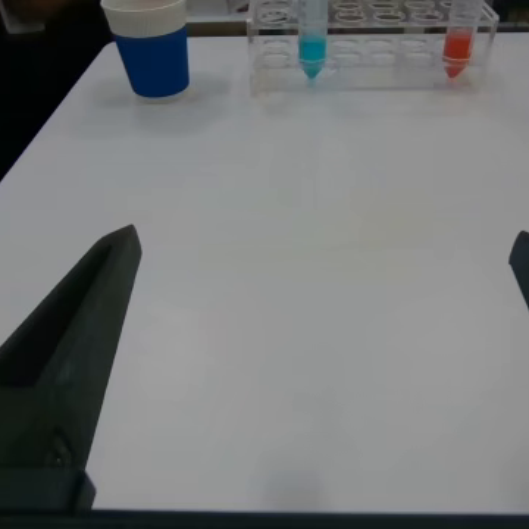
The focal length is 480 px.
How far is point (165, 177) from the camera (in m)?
0.387
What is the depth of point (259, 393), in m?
0.248
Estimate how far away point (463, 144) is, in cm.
41.6
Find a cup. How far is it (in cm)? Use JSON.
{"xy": [147, 65], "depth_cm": 44.8}
